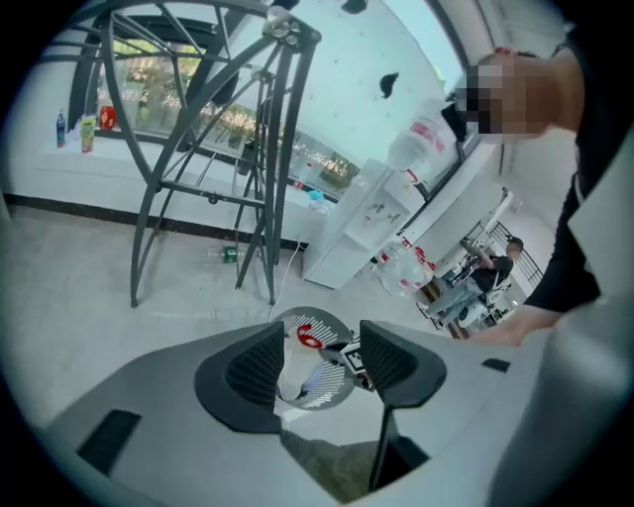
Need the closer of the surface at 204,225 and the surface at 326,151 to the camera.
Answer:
The closer one is the surface at 204,225.
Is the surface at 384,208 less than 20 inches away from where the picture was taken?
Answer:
no
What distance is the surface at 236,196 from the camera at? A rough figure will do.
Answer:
13 inches, roughly.
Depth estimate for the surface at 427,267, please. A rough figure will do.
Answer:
Its depth is about 60 inches.
